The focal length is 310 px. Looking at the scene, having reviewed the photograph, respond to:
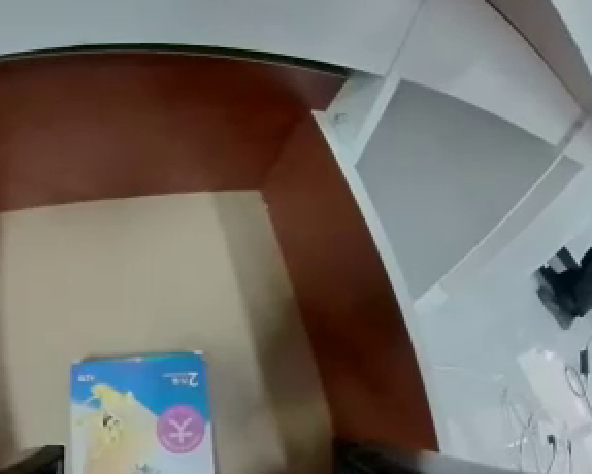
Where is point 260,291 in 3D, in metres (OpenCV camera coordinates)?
(-0.028, 0.044, 0.252)

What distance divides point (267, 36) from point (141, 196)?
16.7 cm

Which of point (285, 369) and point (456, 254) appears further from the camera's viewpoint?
point (456, 254)

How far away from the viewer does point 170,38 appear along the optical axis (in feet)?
0.375

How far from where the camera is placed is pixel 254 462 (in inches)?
7.29

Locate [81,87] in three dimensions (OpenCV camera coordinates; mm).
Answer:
(-105, -85, 135)

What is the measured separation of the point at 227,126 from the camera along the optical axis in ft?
0.700

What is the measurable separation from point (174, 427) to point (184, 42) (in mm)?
205

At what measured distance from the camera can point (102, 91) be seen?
0.144m

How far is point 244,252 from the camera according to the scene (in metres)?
0.263

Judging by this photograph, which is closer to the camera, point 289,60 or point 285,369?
point 289,60

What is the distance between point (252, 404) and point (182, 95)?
0.697ft

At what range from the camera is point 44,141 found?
0.151 m

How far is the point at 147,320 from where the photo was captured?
0.647ft

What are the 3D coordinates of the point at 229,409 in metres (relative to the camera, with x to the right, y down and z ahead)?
(-0.042, 0.121, 0.195)

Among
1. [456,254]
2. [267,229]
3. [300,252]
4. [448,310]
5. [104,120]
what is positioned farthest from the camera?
[448,310]

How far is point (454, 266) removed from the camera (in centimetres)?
72.0

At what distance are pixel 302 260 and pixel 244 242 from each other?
5.2 centimetres

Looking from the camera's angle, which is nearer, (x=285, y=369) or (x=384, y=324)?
(x=384, y=324)

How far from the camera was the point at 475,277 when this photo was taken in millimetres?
1344

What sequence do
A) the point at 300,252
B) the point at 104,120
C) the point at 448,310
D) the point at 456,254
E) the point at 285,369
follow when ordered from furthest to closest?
the point at 448,310
the point at 456,254
the point at 300,252
the point at 285,369
the point at 104,120

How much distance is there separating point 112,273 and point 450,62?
29.2 cm

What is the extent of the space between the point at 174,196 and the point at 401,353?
0.691 ft
